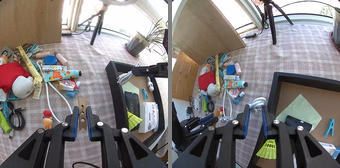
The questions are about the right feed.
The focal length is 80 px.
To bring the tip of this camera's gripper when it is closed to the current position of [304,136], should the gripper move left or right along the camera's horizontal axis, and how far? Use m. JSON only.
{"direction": "right", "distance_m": 0.044}

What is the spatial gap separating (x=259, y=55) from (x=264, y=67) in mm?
61

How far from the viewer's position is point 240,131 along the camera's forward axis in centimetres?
6.8

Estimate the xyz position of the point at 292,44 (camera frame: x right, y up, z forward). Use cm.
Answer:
(13.4, 14.4, 24.5)

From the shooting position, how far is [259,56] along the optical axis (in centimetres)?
29.8

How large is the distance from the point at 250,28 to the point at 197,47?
0.357 metres

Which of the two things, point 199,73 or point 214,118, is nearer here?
point 214,118

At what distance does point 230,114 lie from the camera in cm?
29.5

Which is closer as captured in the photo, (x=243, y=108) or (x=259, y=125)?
(x=259, y=125)

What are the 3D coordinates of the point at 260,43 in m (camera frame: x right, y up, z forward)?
(0.019, 0.178, 0.317)

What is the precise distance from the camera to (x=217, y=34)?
291mm

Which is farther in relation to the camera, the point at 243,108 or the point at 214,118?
the point at 243,108

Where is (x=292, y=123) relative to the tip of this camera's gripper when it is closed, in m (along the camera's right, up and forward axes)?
(0.096, -0.064, 0.048)

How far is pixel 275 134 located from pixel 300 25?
40.2 centimetres

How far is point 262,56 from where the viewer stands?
29.2cm

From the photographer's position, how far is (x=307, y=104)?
0.587ft

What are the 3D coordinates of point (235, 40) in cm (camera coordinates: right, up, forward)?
(-9.6, 20.5, 32.1)

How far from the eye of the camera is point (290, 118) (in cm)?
18.5

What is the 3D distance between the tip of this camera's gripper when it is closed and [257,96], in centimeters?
12.8

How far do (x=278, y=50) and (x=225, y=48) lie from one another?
28.2 centimetres

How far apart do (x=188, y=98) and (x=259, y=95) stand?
2.281 feet

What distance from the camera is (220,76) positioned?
0.368 meters

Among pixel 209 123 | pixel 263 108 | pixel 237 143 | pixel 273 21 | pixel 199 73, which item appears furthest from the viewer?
pixel 199 73

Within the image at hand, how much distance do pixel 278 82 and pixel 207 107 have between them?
1.280ft

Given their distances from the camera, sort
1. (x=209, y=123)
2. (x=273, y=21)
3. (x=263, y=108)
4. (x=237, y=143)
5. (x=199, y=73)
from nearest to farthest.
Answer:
(x=263, y=108) → (x=209, y=123) → (x=273, y=21) → (x=237, y=143) → (x=199, y=73)

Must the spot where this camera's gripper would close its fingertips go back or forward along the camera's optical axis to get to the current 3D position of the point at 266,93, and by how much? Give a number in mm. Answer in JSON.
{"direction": "forward", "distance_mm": 120}

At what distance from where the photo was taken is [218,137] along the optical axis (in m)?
0.063
